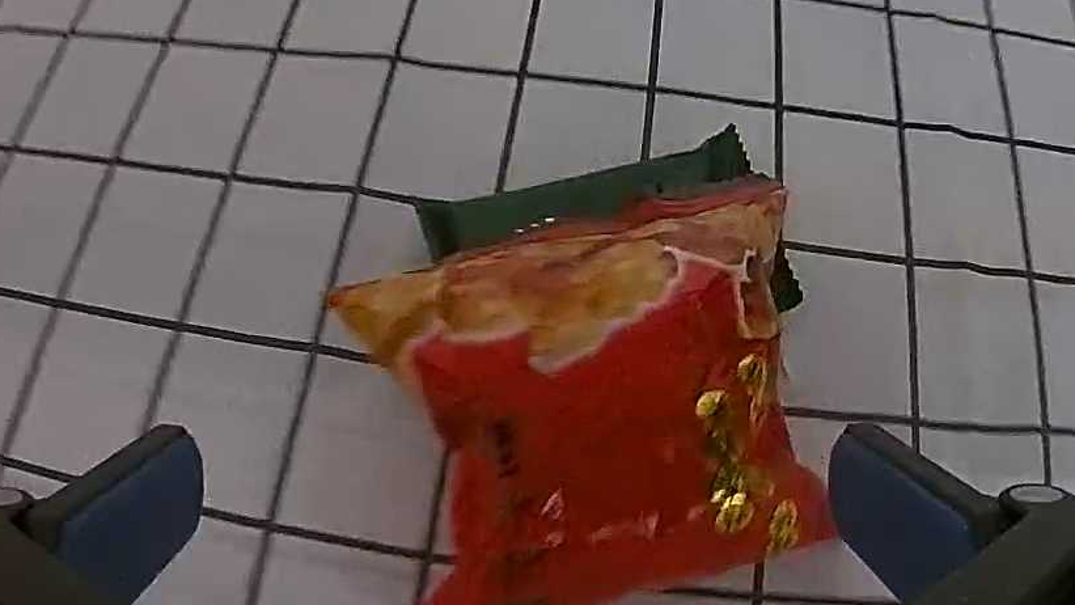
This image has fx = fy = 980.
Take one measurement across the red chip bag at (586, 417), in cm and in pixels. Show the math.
Actual span ≈ 7.4 cm
Endpoints: (551, 226), (620, 594)
Span in the image = √((620 − 551)² + (594 − 226)²) = 374 px
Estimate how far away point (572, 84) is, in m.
0.282
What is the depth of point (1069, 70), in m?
0.287
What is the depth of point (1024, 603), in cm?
6.7
